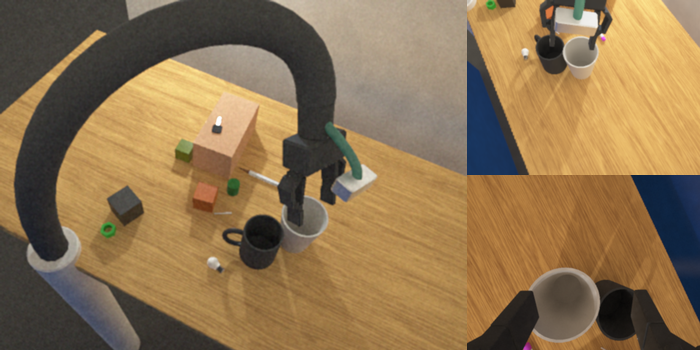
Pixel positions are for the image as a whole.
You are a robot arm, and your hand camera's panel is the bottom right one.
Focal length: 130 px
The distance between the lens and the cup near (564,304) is 9.6 inches.
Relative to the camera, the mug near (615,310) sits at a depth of 10.2 inches.
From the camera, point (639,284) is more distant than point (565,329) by 3.9 inches.
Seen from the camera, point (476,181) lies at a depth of 9.7 inches.
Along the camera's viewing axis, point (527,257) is 9.9 inches out.
